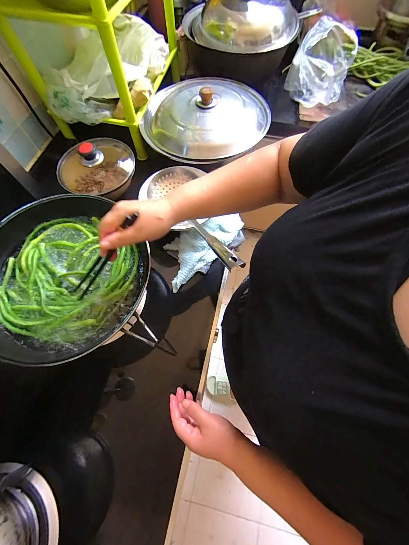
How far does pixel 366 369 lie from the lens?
17.0 centimetres

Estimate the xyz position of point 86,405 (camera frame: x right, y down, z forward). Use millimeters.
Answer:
(-497, 560, 957)

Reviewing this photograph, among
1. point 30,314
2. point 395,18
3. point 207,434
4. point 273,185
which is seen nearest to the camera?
point 207,434

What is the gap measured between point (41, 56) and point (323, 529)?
45.92 inches

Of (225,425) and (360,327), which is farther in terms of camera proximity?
(225,425)

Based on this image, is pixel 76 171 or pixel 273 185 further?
pixel 76 171

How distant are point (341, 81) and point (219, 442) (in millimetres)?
1037

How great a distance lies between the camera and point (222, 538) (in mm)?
966

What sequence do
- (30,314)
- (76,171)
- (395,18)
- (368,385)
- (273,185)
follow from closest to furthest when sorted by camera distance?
(368,385), (273,185), (30,314), (76,171), (395,18)

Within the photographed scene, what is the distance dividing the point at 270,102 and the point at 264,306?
90.1 cm

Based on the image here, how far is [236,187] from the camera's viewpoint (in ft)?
1.134

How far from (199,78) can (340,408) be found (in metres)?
0.851

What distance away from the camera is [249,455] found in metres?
0.310

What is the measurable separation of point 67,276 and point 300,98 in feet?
2.870

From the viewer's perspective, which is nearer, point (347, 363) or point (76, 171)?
point (347, 363)

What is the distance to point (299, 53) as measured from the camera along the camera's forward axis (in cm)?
70.4

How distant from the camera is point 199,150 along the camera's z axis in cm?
55.3

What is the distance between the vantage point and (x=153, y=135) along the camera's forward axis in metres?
0.602

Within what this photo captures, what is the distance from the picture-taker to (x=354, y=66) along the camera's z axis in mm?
799

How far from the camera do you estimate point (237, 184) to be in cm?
34.4

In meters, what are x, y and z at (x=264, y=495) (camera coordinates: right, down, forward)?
(0.078, 0.289, 0.295)

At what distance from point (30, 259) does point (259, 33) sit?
0.874 meters

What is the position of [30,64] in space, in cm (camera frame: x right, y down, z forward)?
(-43.0, -51.3, 55.9)
